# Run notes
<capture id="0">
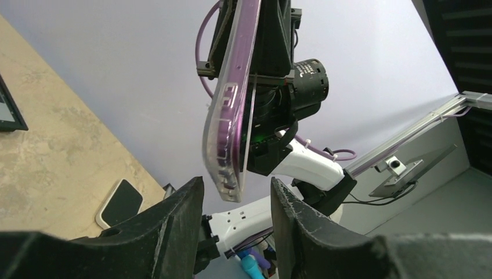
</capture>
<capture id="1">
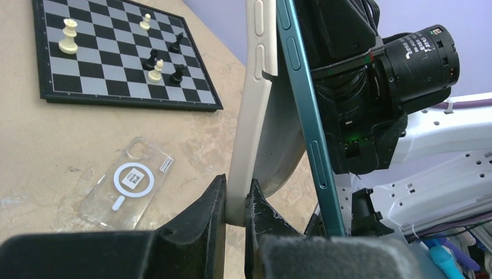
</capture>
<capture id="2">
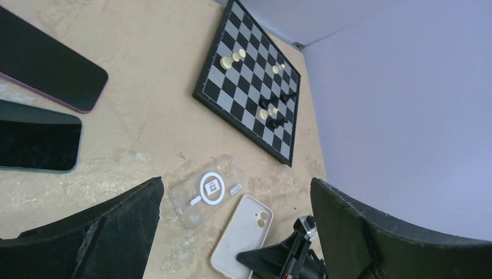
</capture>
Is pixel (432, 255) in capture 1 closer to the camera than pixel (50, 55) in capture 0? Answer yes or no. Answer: no
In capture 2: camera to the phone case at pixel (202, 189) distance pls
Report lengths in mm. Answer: around 426 mm
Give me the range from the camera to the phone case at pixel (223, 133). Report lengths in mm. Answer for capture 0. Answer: around 86 mm
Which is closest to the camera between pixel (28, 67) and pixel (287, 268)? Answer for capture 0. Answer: pixel (287, 268)
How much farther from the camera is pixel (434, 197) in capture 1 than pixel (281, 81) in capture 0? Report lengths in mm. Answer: 182 mm
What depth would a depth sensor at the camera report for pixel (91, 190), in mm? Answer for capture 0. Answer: around 491 mm
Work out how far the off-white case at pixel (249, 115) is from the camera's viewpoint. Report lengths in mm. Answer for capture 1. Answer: around 106 mm
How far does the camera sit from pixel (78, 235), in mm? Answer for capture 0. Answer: around 407 mm
